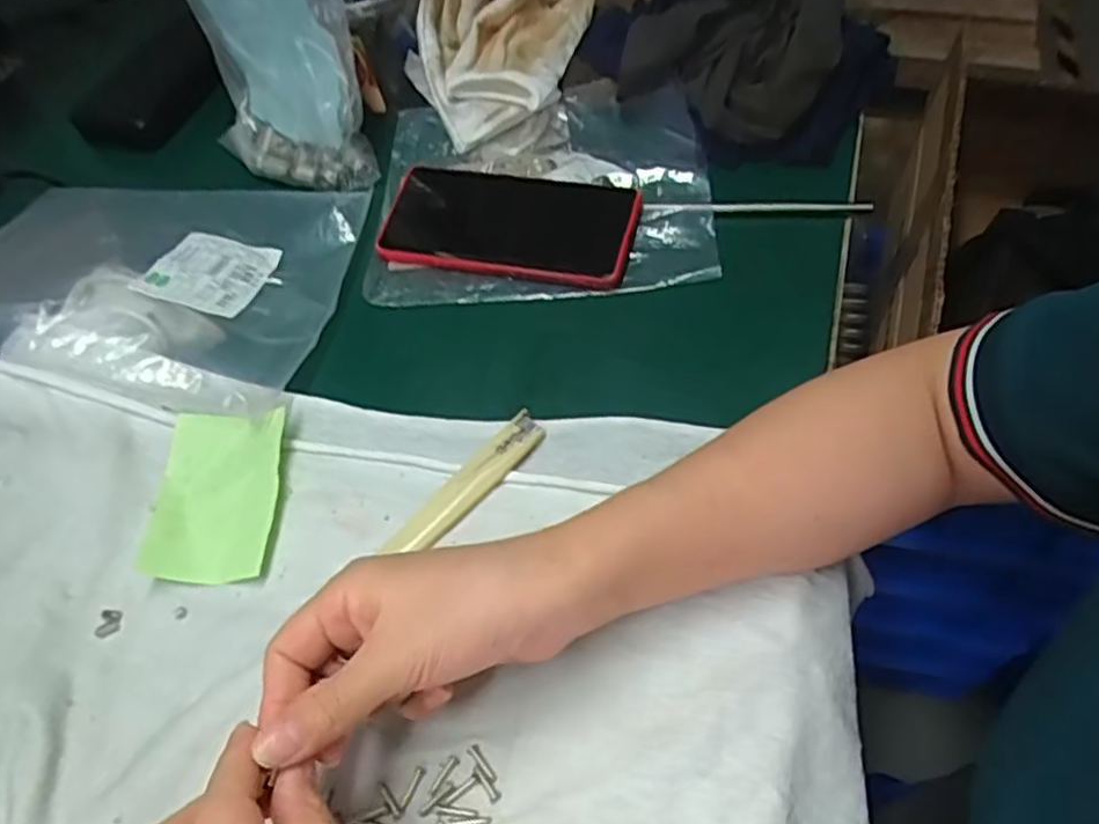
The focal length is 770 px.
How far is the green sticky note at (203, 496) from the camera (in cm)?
40.5
